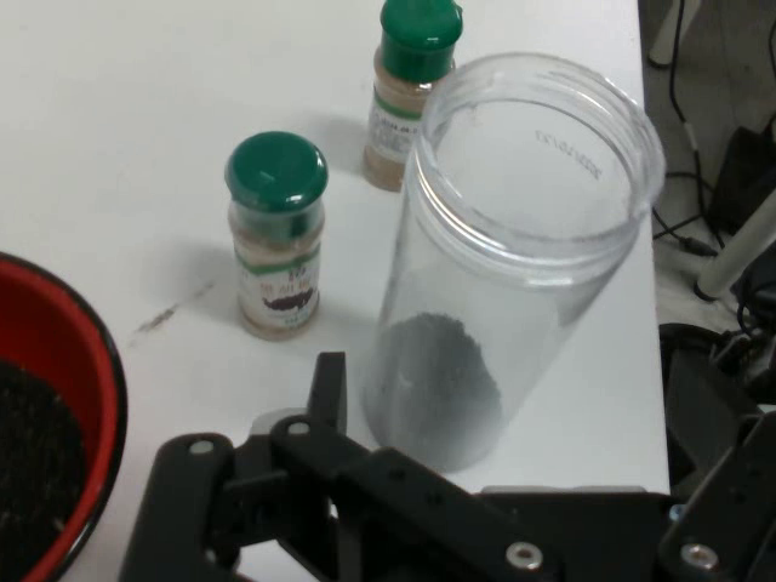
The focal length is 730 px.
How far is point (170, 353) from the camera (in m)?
0.332
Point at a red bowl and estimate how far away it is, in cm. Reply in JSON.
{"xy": [55, 336], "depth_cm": 28.8}
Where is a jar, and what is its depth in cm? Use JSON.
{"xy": [537, 164], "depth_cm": 20.0}
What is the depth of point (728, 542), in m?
0.097
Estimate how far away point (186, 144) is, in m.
0.391
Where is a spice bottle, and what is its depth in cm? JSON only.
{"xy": [275, 170], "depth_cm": 26.2}
